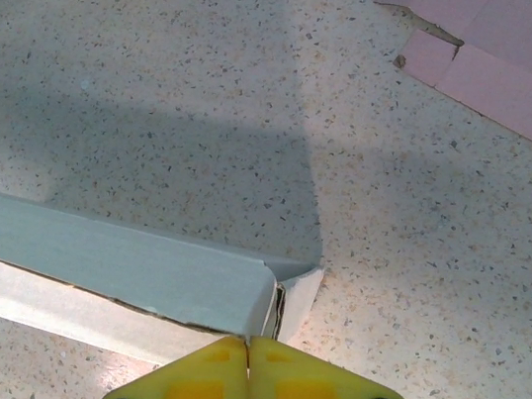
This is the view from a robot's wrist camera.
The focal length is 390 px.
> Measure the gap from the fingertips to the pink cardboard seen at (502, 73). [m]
0.21
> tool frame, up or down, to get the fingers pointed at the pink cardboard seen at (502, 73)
up
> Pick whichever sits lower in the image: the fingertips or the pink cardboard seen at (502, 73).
the fingertips
